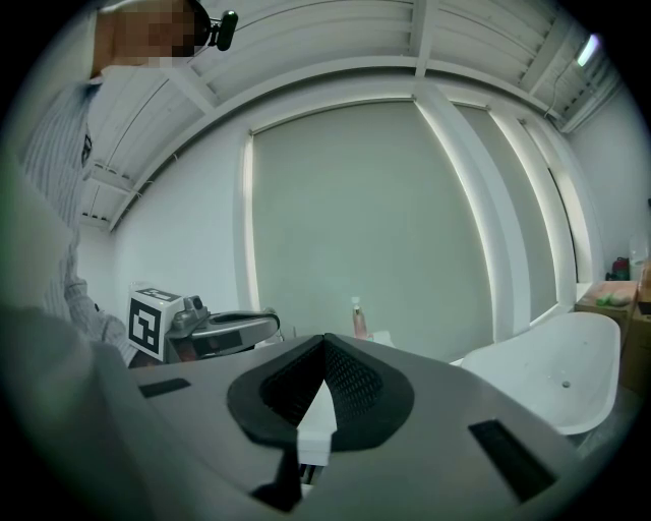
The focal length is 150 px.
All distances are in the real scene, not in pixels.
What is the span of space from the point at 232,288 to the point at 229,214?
1.579ft

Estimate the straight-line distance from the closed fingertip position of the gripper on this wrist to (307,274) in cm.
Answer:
83.7

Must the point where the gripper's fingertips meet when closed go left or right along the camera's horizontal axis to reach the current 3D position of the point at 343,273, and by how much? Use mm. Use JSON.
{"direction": "right", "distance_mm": 111}

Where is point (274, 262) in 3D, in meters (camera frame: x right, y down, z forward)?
(-0.338, 0.020, 0.982)

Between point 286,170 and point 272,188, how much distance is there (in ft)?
0.577

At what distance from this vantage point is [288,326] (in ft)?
3.032

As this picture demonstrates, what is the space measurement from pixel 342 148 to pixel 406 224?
2.357 ft

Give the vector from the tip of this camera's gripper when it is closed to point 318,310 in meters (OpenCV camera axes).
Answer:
(-0.034, 0.261, 0.796)

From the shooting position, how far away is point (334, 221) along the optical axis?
94.0cm

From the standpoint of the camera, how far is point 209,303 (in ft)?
2.839

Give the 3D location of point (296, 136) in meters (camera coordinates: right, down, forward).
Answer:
(-0.239, -1.007, 1.063)

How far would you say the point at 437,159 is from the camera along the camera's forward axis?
0.862 m

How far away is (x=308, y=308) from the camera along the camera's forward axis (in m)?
0.914

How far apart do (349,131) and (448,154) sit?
782 millimetres

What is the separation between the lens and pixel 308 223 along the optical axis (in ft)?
3.173

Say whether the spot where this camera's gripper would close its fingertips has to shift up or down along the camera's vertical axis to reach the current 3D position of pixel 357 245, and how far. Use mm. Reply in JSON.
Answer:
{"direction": "up", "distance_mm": 132}

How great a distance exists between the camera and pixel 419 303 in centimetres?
81.0

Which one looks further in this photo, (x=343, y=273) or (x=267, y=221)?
(x=267, y=221)

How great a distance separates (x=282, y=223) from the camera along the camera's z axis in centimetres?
99.9

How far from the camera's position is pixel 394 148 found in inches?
36.38

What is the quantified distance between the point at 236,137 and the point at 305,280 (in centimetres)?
131.3

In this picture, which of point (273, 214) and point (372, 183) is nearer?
point (372, 183)

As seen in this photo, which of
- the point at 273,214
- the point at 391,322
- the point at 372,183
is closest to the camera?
the point at 391,322

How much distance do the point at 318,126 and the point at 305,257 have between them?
109.3 centimetres

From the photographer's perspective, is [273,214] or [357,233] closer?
[357,233]

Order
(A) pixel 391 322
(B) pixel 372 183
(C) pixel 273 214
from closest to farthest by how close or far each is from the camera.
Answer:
1. (A) pixel 391 322
2. (B) pixel 372 183
3. (C) pixel 273 214

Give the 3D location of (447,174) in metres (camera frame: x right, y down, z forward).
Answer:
(0.862, -0.600, 0.843)
